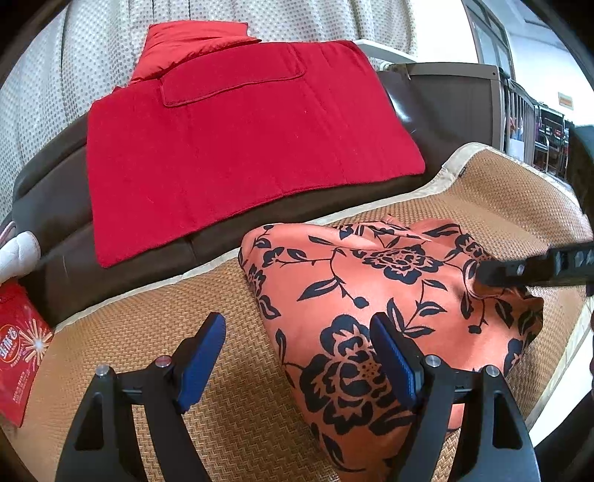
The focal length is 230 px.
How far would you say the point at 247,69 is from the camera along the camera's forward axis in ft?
1.48

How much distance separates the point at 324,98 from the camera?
496 mm

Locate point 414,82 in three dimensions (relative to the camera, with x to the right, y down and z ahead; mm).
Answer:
(524, -761, 691)

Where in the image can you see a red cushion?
(186, 41)

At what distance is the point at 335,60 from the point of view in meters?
0.51

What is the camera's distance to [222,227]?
0.44 m

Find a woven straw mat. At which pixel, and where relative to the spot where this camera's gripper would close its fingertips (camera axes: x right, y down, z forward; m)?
(156,319), offset (-0.208, 0.063, 0.153)

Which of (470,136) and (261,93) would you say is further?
(470,136)

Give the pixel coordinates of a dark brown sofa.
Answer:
[59, 208]

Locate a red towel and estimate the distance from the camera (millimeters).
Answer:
(238, 148), 448 millimeters

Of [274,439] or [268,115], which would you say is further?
[268,115]

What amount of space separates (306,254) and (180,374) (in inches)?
6.58

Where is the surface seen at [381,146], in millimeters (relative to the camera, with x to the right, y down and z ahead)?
(225, -285, 527)

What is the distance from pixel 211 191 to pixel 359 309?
390mm

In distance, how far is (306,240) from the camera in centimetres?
26.0

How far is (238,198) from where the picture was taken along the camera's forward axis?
44.8 cm

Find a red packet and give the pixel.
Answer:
(19, 352)

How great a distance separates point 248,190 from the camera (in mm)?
452

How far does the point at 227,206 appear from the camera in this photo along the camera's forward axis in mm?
443

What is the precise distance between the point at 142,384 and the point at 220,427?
5.88 inches

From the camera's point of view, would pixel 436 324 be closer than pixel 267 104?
Yes

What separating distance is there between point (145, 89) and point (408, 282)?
73.0 cm
